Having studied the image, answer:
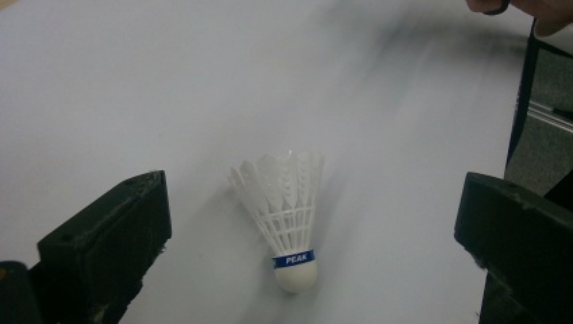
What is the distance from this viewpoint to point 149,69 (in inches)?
10.85

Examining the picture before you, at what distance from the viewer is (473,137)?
25.2 cm

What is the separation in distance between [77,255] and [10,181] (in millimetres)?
226

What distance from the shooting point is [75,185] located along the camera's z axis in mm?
213

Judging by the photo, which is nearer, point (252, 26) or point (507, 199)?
point (507, 199)

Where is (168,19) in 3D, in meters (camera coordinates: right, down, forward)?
(-0.128, -0.154, 0.314)

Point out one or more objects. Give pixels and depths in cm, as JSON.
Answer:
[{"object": "shuttlecock", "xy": [284, 208], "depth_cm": 17.2}]

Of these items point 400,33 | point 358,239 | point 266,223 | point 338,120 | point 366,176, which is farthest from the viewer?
point 400,33

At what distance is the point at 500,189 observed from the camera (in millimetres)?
74

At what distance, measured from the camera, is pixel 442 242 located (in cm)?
20.4

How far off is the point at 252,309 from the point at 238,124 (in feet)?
0.47

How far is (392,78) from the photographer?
0.935ft

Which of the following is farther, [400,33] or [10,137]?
[400,33]

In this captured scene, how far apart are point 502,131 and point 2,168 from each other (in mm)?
404

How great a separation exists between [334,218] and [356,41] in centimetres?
20.2

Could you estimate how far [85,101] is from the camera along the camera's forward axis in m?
0.25

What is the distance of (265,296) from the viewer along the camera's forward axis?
0.18 metres

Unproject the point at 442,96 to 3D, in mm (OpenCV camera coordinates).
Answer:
(147, -62, 275)
